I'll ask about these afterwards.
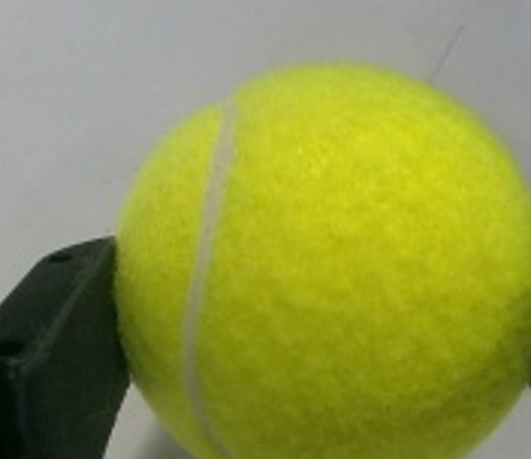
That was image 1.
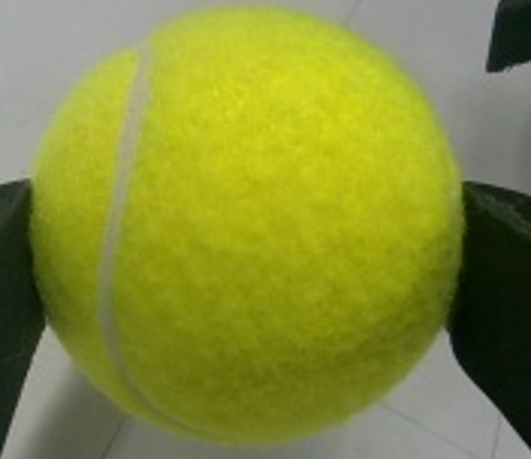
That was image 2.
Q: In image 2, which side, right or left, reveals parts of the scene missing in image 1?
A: right
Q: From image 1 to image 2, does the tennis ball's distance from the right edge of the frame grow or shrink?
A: grow
